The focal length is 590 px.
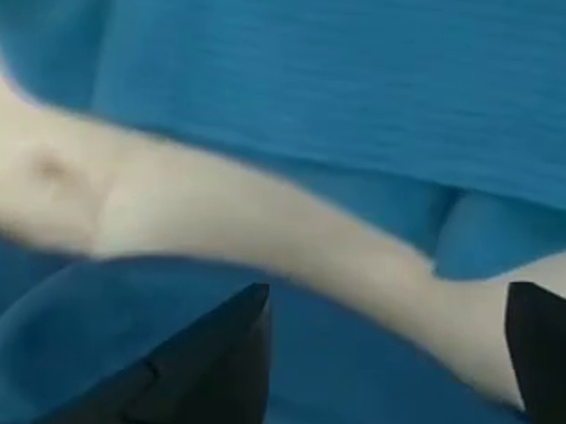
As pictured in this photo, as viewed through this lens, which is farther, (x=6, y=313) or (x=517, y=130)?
(x=6, y=313)

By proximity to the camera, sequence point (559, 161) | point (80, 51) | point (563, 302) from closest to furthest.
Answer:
point (563, 302), point (559, 161), point (80, 51)

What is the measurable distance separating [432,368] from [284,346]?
4.9 centimetres

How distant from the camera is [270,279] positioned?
0.199 m

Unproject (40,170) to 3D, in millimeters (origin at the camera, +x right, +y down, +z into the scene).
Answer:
(-86, -15, 218)

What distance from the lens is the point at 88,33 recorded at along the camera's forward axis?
0.196 metres

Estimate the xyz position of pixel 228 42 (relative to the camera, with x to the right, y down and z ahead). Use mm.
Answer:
(-17, -53, 186)

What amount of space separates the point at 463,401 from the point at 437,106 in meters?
0.096

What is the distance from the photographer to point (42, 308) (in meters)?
0.216

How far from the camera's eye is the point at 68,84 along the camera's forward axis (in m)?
0.203

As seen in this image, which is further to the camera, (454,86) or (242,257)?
(242,257)

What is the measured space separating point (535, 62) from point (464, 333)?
92 millimetres

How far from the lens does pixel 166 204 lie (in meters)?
0.211

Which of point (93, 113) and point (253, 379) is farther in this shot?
point (93, 113)

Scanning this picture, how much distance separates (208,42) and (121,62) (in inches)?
1.19

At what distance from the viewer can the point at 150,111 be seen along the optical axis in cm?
19.7

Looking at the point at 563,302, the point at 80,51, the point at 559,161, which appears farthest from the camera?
the point at 80,51

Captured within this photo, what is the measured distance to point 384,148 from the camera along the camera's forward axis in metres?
0.183

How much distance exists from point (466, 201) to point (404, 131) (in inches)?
1.16

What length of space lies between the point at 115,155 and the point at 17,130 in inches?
1.49

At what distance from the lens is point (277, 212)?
20.3 cm

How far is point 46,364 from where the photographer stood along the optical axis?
218 mm

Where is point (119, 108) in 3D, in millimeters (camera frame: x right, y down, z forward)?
(-54, -34, 199)
